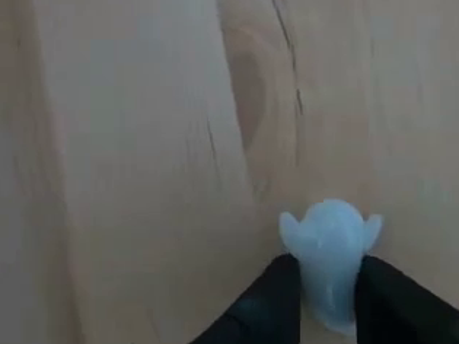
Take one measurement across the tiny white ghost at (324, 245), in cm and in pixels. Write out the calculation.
Real size ≈ 2.3 cm
Edges: (310, 302), (336, 199)
Apparent size = √((336 − 310)² + (302 − 199)²) = 106 px
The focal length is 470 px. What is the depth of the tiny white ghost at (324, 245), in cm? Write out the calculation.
Depth = focal length × real size ÷ apparent size = 470 × 2.3 ÷ 106 = 10.2 cm
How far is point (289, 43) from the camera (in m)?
0.106
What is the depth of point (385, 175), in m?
0.108
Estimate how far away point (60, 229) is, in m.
0.106
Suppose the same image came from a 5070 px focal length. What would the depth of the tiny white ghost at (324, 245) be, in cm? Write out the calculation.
Depth = focal length × real size ÷ apparent size = 5070 × 2.3 ÷ 106 = 110.0 cm
